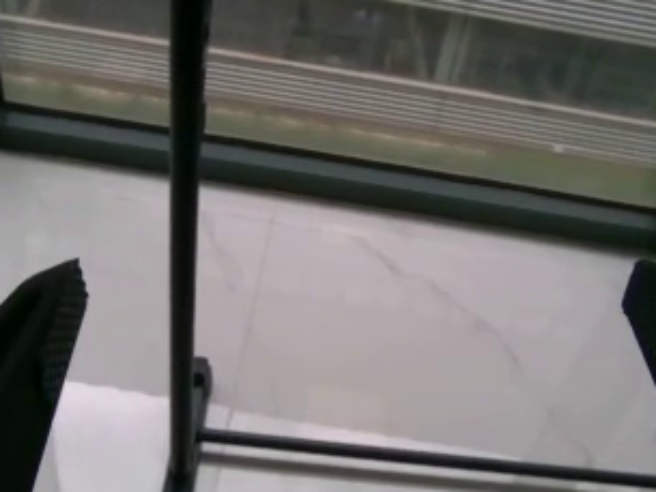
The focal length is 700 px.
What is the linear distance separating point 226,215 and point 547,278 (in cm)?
61.3

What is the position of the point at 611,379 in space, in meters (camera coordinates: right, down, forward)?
(0.456, 0.217, 1.141)

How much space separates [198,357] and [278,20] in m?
0.670

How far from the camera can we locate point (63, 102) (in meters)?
1.427

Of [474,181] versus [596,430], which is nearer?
[596,430]

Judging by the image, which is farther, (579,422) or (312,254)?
(312,254)

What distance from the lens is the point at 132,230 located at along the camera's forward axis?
4.051 ft

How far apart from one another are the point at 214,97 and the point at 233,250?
1.164 ft

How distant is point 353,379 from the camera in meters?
1.039

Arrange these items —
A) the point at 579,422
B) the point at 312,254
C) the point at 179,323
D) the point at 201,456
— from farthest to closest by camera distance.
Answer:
the point at 312,254 > the point at 579,422 > the point at 201,456 > the point at 179,323

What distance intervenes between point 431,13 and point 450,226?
40.1 cm

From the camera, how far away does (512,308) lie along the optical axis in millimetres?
1246

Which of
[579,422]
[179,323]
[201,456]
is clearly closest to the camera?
[179,323]

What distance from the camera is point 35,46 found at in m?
1.369

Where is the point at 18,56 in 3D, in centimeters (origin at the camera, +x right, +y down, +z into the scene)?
(-61.4, -37.3, 138.0)

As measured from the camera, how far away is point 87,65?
1387mm

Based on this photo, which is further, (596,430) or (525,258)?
(525,258)

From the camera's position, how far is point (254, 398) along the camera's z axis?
97.6cm

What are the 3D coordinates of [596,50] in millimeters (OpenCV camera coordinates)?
(490, -357, 1340)

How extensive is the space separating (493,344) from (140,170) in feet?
2.474

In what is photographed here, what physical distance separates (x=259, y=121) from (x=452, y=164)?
40.5cm

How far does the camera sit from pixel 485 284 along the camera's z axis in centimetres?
128.5

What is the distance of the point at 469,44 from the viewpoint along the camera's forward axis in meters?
1.340
